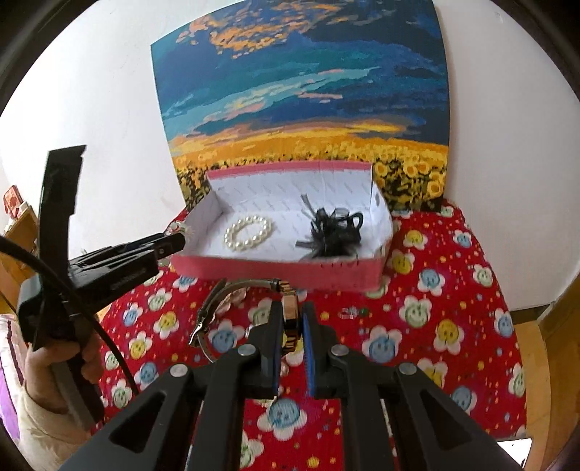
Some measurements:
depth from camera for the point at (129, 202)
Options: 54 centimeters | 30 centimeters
54 centimeters
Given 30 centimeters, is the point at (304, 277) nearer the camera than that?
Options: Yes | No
Yes
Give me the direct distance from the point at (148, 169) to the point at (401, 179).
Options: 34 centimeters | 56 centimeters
56 centimeters
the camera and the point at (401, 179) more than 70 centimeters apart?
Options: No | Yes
No
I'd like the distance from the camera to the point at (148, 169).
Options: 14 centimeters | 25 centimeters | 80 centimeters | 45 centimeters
45 centimeters
